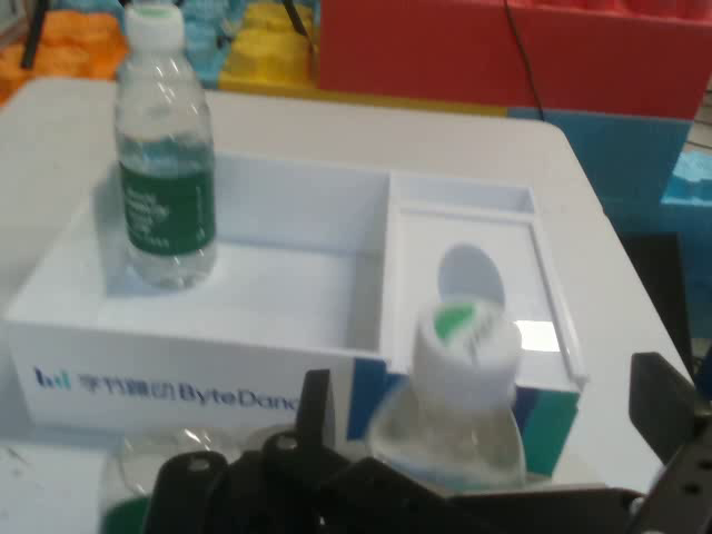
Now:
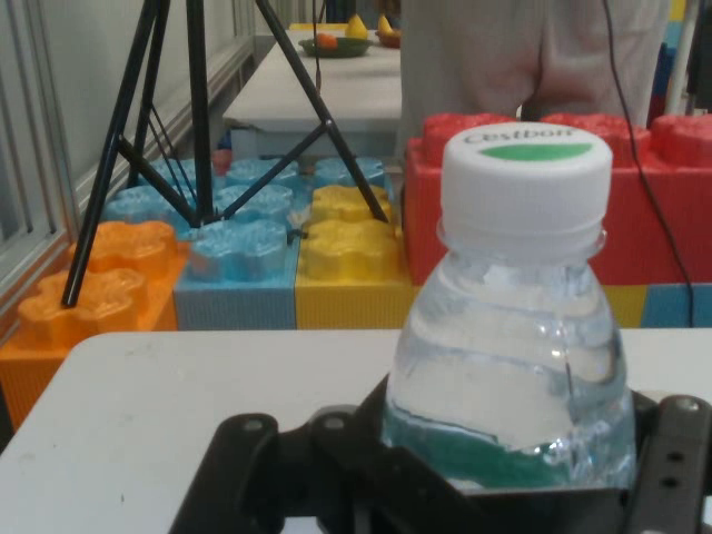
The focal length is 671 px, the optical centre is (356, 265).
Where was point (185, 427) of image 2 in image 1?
[105, 137]
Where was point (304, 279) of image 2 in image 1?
[227, 76]
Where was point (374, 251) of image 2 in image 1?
[288, 56]
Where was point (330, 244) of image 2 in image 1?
[252, 47]
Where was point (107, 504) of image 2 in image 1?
[47, 169]
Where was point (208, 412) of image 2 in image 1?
hidden
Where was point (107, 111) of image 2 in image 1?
out of view
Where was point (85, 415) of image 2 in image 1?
[34, 124]
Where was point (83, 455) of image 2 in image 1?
[32, 144]
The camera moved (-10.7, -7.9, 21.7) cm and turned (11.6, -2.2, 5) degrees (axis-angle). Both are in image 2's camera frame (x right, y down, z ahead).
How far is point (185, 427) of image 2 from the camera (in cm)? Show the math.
Match in image 1: (105, 137)
Lens distortion: small
With the camera's turn undone = (105, 137) rotated by (-11.6, 2.2, -5) degrees = (133, 296)
Shift in y = 296 - 427 = -131 px
Pixels from centre = 296 - 265 = 31 px
Depth = (focal length · move down - pixels from centre · move ahead) / shift = (671 · (-7.9) - 31 · 21.7) / (-131) = (-5300.9 - 672.7) / (-131) = -5973.6 / (-131) = 45.6 cm
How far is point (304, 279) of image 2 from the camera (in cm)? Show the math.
Match in image 1: (227, 76)
Lens distortion: small
With the camera's turn undone = (227, 76) rotated by (-11.6, 2.2, -5) degrees = (248, 227)
Shift in x = 248 - 304 = -56 px
Pixels from centre = 248 - 356 = -108 px
Depth = (focal length · move right - pixels from centre · move ahead) / shift = (671 · (-10.7) - (-108) · 21.7) / (-56) = (-7179.7 - (-2343.6)) / (-56) = -4836.1 / (-56) = 86.4 cm
